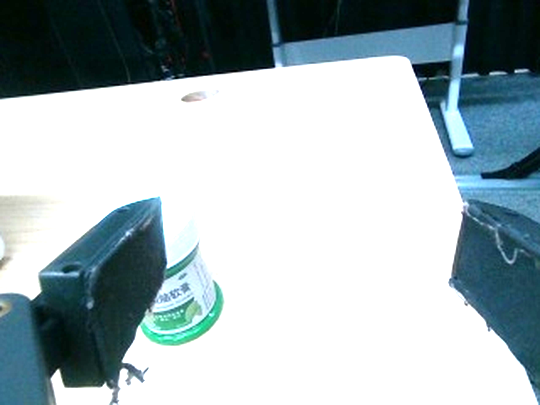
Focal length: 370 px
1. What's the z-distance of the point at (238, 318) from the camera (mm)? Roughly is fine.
About 164 mm
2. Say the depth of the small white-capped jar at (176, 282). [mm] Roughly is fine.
About 144 mm
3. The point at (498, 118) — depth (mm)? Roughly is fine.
About 1652 mm
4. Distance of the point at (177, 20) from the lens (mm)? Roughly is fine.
About 1752 mm
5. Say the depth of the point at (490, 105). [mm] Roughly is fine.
About 1775 mm
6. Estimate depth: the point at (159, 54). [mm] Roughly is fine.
About 1781 mm
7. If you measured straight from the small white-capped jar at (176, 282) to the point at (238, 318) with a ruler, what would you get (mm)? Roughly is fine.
About 37 mm
